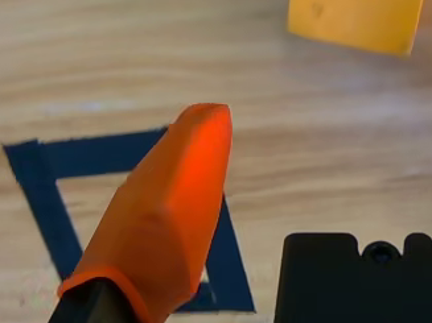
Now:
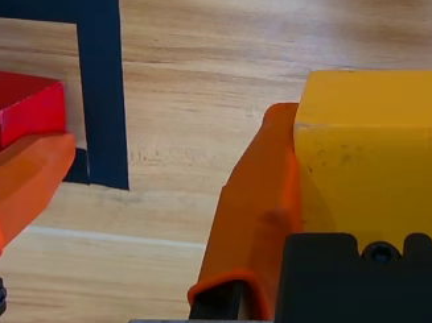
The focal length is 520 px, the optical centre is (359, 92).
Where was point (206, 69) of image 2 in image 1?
[307, 188]
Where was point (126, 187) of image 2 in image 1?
[252, 309]
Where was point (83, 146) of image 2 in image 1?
[205, 280]
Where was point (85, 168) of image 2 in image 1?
[210, 297]
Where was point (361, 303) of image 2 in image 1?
on the gripper
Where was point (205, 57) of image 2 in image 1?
[304, 177]
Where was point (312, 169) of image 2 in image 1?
out of view
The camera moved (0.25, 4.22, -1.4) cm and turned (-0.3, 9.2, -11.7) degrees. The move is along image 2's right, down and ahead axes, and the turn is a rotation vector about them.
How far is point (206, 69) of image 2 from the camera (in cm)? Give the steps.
Match in image 1: (307, 188)
Lens distortion: small
Corrected for the turn = (307, 188) rotated by (0.3, -9.2, 11.7) degrees = (202, 167)
Parallax in y = 167 - 69 = 98 px
Pixels from centre = 167 - 92 = 75 px
Depth = (focal length · move down - pixels from centre · move ahead) / parallax = (520 · 4.22 - 75 · (-1.4)) / 98 = (2194.4 - (-105)) / 98 = 2299.4 / 98 = 23.5 cm
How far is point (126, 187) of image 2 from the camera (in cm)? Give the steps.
Match in image 1: (252, 309)
Lens distortion: small
Corrected for the turn = (252, 309) rotated by (0.3, -9.2, 11.7) degrees = (117, 281)
Parallax in y = 281 - 187 = 94 px
Pixels from centre = 281 - 92 = 189 px
Depth = (focal length · move down - pixels from centre · move ahead) / parallax = (520 · 4.22 - 189 · (-1.4)) / 94 = (2194.4 - (-264.6)) / 94 = 2459 / 94 = 26.2 cm
